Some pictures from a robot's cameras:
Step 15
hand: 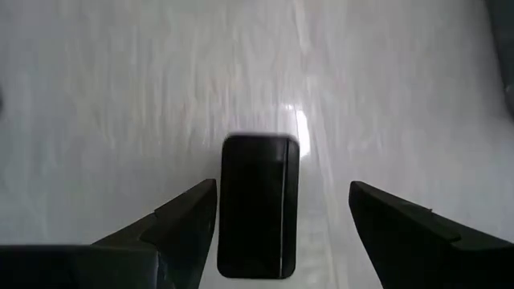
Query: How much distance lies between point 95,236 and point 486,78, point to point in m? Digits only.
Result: 0.302
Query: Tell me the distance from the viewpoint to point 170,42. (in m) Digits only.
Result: 0.184
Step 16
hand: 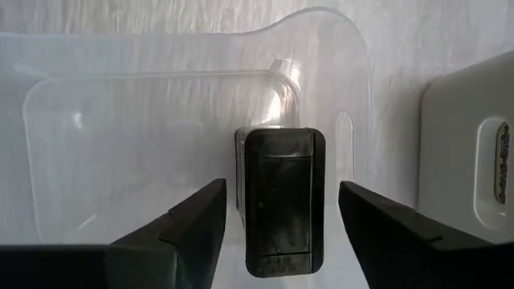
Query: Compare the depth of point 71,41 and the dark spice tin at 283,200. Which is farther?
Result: point 71,41
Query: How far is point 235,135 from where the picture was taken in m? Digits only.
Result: 0.177
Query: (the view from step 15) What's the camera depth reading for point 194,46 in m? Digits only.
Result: 0.184
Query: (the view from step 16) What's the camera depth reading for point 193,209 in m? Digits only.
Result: 0.075
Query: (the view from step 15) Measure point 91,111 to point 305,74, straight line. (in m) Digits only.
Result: 0.152
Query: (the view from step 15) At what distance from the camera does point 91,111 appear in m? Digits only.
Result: 0.178
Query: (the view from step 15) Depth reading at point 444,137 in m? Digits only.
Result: 0.189
